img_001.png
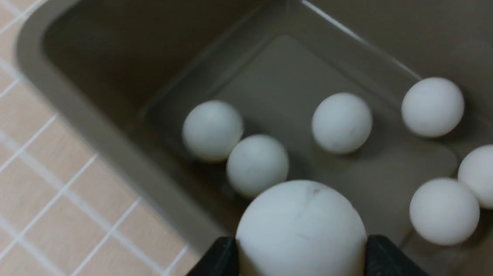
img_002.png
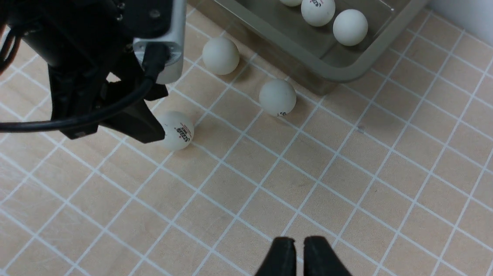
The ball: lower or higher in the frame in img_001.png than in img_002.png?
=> lower
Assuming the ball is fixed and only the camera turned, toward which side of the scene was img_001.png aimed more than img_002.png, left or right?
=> left
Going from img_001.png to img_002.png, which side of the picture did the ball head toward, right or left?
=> left
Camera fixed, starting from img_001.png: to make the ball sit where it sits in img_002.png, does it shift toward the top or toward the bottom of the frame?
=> toward the top
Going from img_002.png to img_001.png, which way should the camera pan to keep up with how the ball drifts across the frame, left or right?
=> right
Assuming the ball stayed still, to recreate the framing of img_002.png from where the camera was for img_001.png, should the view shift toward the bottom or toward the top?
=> toward the bottom
